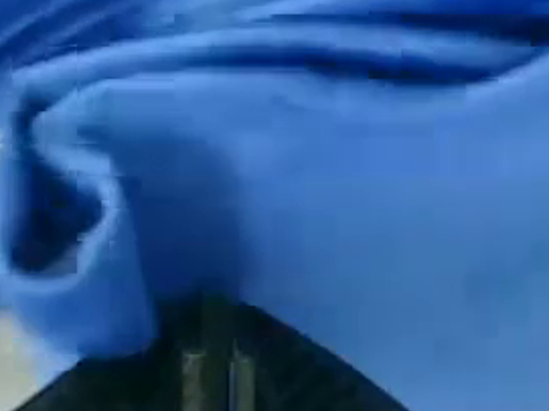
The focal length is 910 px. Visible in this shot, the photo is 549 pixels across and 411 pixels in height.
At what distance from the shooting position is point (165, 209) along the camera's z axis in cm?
13.1

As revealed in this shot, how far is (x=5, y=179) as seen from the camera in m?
0.124

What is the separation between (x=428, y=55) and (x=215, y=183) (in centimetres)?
3.5

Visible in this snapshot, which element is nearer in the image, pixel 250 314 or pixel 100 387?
pixel 100 387

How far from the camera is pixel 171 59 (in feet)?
0.391

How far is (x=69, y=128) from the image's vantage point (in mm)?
124

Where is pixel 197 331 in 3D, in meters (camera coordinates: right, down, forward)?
(-0.011, 0.017, 0.126)

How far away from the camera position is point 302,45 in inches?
4.57

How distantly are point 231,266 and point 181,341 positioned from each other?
0.056ft

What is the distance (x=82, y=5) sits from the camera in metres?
0.117

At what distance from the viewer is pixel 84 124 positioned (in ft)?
0.405

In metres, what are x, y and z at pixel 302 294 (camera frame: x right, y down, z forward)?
(0.004, 0.014, 0.139)

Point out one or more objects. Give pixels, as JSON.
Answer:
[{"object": "blue shirt", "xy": [475, 158]}]

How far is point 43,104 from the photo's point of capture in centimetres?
12.4
